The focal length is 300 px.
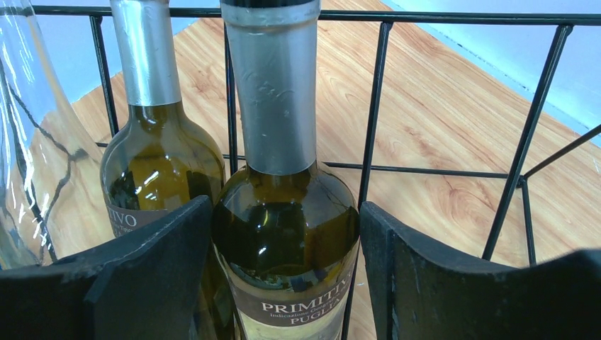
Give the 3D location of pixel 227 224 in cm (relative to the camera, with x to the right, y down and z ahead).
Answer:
(-3.0, 2.4, 13.0)

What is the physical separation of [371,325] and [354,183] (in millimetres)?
141

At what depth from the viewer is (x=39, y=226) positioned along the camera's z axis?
0.192 metres

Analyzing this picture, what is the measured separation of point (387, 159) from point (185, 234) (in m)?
0.276

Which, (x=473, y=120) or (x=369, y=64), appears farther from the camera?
(x=369, y=64)

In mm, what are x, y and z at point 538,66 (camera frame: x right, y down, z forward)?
(283, -119, 354)

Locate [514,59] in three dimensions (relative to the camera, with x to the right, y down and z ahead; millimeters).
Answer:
(266, -133, 369)

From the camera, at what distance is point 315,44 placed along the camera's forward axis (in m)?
0.094

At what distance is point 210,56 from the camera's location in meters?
0.428

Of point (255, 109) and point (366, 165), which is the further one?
point (366, 165)

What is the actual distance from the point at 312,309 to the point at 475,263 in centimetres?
8.6

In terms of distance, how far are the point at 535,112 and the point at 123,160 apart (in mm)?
225

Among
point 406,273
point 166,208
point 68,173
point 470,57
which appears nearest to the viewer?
point 406,273

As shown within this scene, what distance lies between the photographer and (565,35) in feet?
0.475

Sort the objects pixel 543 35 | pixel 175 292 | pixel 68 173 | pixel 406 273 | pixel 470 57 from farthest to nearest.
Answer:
pixel 470 57, pixel 543 35, pixel 68 173, pixel 175 292, pixel 406 273

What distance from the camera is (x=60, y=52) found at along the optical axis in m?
0.417

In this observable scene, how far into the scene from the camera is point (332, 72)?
39.9 cm

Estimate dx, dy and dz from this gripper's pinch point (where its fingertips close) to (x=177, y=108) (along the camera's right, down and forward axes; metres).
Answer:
(-0.063, -0.053, 0.025)

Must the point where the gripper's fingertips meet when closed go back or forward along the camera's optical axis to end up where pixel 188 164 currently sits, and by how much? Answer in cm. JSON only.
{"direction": "forward", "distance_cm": 2.6}

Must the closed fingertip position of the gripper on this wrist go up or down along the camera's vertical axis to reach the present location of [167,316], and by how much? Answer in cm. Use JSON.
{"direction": "down", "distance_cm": 3.0}

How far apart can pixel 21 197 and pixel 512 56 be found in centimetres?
49.5

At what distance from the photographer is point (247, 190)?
125 millimetres

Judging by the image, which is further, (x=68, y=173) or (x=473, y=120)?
(x=473, y=120)

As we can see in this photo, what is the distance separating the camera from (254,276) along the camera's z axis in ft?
0.410

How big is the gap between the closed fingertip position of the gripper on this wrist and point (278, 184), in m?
0.034

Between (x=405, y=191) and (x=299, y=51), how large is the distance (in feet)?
0.902

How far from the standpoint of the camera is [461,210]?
1.038ft
